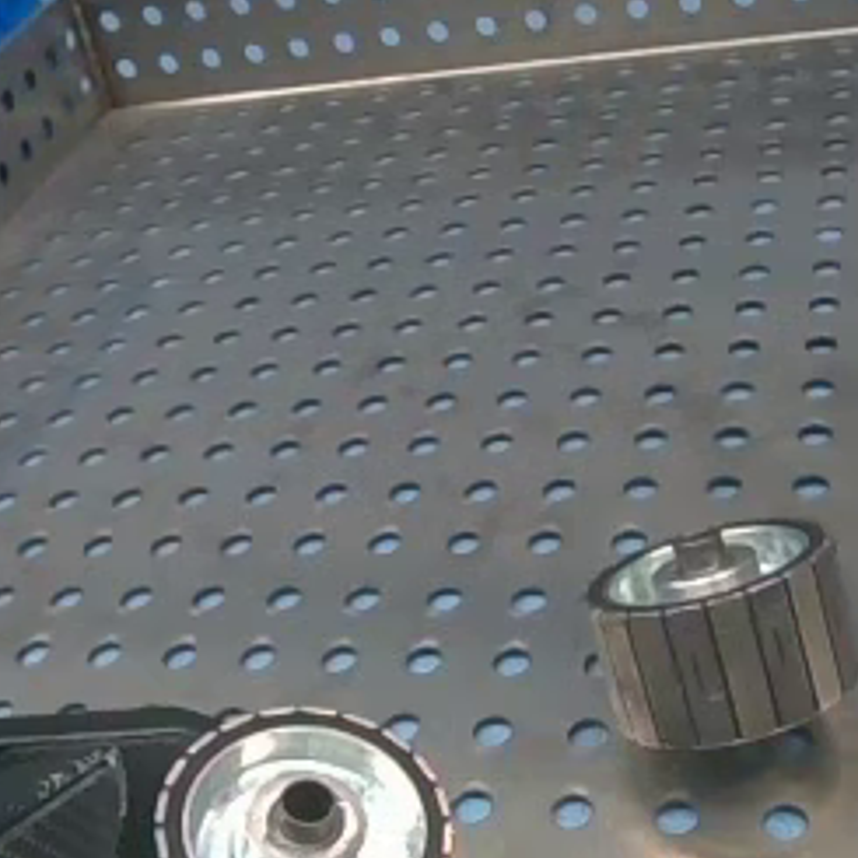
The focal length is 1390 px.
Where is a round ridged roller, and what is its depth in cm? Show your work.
Pixel: (723, 635)
Endpoints: (603, 664), (842, 609)
Span in the image = sqrt((842 - 603)^2 + (664 - 609)^2) = 245 px
True span: about 3.6 cm
Distance from the camera = focal length * true span / span in the image = 1390 * 3.6 / 245 = 20.4 cm
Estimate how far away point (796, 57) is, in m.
0.415
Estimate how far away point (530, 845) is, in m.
0.214
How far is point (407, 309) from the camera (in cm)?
34.7
